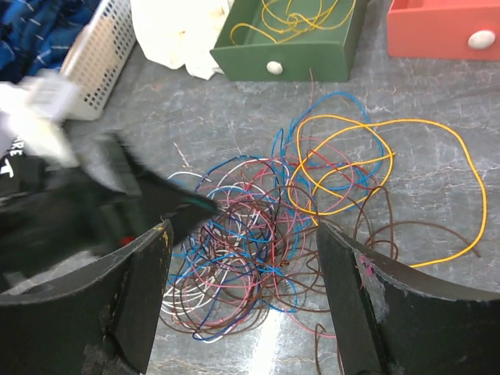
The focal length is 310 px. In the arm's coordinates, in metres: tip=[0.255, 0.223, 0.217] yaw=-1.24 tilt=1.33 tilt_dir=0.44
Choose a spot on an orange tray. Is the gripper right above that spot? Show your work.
Orange tray: at (431, 29)
Where the gripper would land: (325, 283)
Gap right in the image ≈ 0.153 m
Gap up in the image ≈ 0.246 m
Image right, in the arm's axes = (cos(yaw), sin(yaw)) = (cos(-1.24), sin(-1.24)) = (0.325, -0.946)
Image up, in the arm's axes = (-sin(yaw), cos(yaw)) = (0.946, 0.325)
Move = gap right × image right + gap up × image up = 0.153 × (0.325, -0.946) + 0.246 × (0.946, 0.325) = (0.282, -0.065) m
Target = tip + move = (0.255, 0.223) + (0.282, -0.065) = (0.537, 0.158) m
Length of the move = √(0.282² + (-0.065)²) = 0.289 m
Lined up (within 0.02 m)? 0.289 ≥ 0.02, so no
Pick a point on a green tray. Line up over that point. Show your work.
Green tray: at (322, 51)
Where the gripper would land: (325, 283)
Gap right in the image ≈ 0.040 m
Gap up in the image ≈ 0.251 m
Image right, in the arm's axes = (cos(yaw), sin(yaw)) = (cos(-1.24), sin(-1.24)) = (0.325, -0.946)
Image up, in the arm's axes = (-sin(yaw), cos(yaw)) = (0.946, 0.325)
Move = gap right × image right + gap up × image up = 0.040 × (0.325, -0.946) + 0.251 × (0.946, 0.325) = (0.250, 0.044) m
Target = tip + move = (0.255, 0.223) + (0.250, 0.044) = (0.505, 0.267) m
Length of the move = √(0.250² + 0.044²) = 0.254 m
Lined up already (within 0.02 m)? 0.254 ≥ 0.02, so no
